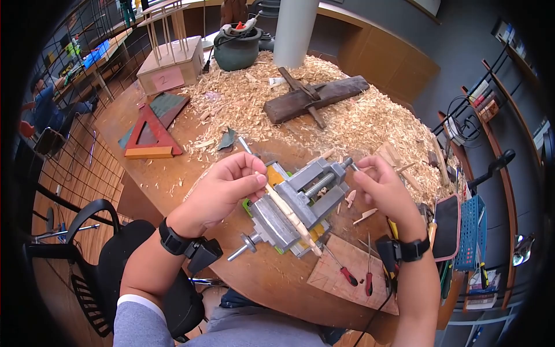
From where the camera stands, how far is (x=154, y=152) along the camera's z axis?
1.177 feet

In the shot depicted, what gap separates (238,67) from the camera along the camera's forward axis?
1.565ft

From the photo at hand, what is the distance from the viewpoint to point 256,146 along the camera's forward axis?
419 millimetres

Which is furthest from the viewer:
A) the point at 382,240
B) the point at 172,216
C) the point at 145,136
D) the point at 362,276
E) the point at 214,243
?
the point at 145,136

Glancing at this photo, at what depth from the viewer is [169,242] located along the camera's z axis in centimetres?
19.5

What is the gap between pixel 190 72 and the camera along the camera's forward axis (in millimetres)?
421

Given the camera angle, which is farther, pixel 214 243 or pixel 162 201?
pixel 162 201

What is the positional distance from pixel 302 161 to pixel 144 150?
1.357ft

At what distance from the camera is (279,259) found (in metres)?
0.326

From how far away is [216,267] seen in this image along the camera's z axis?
0.979 feet

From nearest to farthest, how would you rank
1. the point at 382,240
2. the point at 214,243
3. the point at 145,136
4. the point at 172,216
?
1. the point at 172,216
2. the point at 214,243
3. the point at 382,240
4. the point at 145,136

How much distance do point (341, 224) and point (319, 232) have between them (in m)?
0.088

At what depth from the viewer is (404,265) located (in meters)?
0.228

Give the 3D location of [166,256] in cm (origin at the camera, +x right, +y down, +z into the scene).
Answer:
(-18.6, 13.1, 21.4)

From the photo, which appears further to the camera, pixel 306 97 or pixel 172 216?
pixel 306 97

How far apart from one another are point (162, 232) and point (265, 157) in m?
0.274

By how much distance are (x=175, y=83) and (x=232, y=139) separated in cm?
31.5

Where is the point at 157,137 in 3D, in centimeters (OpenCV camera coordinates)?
(-33.5, -9.5, 37.8)

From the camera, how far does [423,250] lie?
200mm

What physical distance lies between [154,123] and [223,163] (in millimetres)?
347

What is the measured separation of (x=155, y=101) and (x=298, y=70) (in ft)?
1.567

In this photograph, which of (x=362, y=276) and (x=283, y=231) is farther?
(x=362, y=276)

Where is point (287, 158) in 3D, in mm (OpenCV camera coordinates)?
(8, -35, 416)
